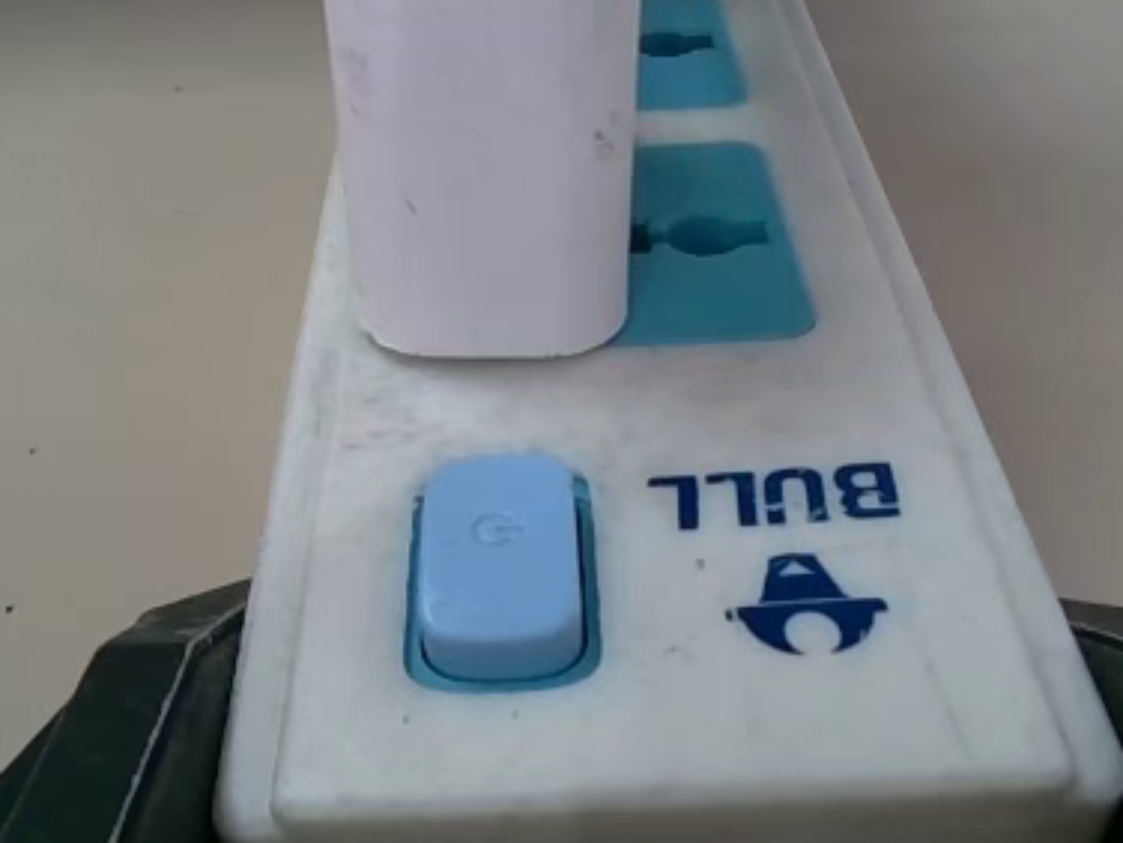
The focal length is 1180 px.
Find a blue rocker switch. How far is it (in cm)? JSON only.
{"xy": [497, 569], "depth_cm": 7.6}
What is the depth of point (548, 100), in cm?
8.1
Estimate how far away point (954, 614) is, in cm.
7.6
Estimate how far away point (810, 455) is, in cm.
8.6
